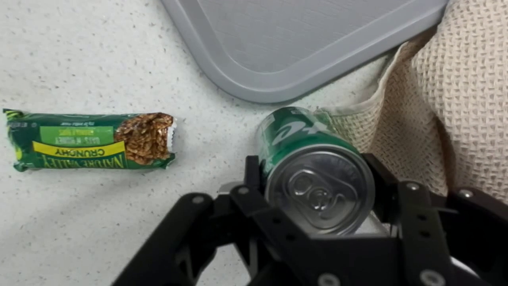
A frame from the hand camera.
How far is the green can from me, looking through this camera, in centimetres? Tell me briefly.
Depth: 14.2 cm.

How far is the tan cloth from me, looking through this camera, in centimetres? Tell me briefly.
Depth: 16.0 cm.

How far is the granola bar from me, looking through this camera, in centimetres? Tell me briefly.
Depth: 21.1 cm.

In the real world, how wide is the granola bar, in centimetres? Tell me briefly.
Best guess: 4.0 cm.

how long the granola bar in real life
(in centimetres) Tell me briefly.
My estimate is 11.9 cm.

